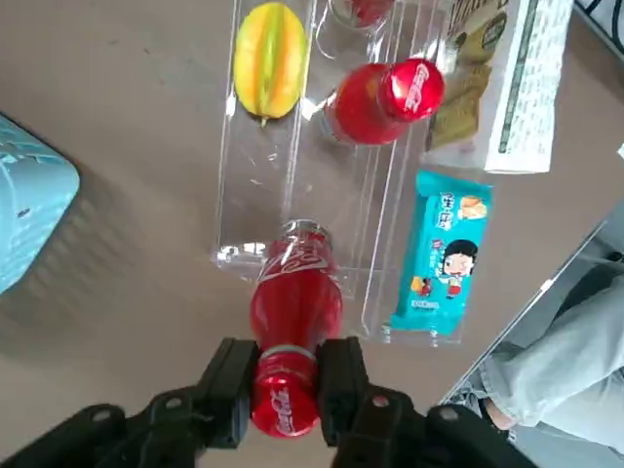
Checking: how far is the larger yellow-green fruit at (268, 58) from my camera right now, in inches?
Approx. 13.4 inches
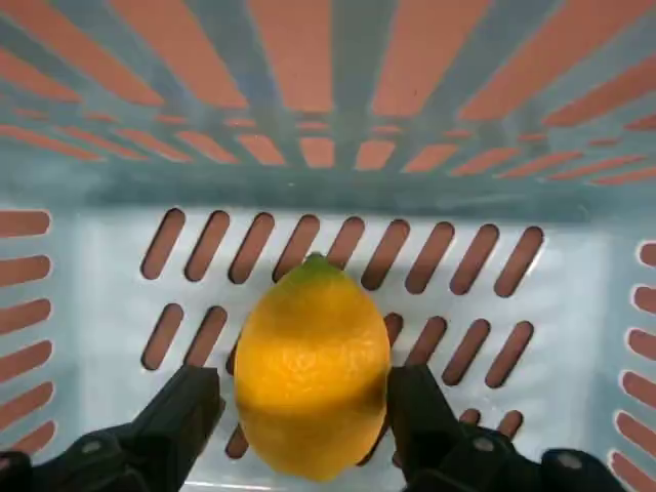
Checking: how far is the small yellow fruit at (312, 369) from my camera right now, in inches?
Approx. 5.4 inches
